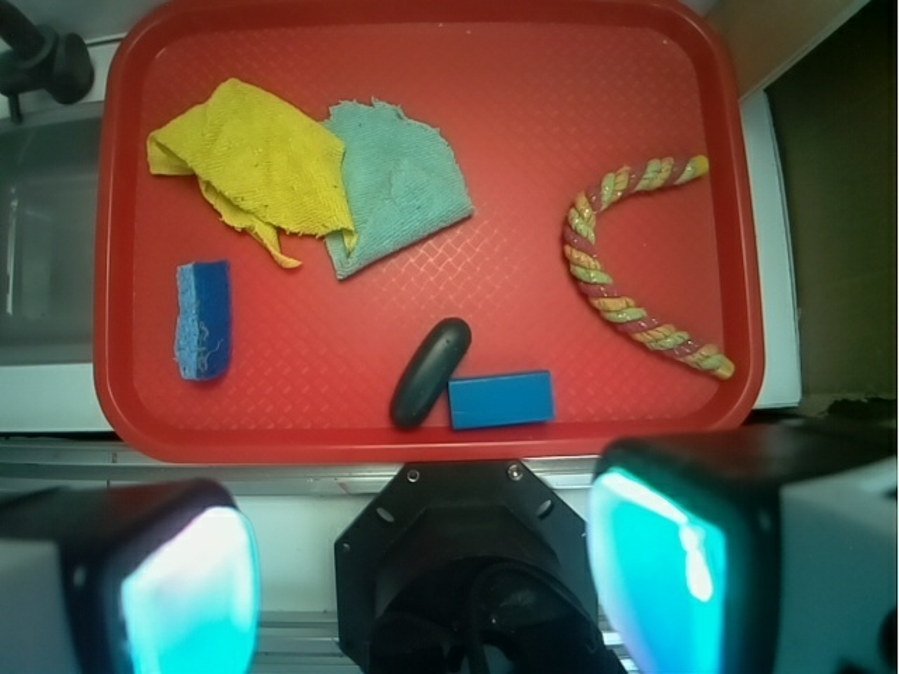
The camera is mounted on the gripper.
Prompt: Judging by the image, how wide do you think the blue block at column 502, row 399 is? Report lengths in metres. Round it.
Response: 0.03 m

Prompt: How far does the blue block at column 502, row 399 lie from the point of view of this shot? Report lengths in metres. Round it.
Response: 0.26 m

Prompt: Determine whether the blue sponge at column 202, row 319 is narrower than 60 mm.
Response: yes

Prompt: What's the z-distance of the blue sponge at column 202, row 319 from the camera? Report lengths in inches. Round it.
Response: 10 in

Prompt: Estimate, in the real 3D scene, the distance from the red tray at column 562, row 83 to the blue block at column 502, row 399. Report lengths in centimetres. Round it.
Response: 20 cm

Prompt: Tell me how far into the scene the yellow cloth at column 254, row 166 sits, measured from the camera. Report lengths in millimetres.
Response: 263 mm

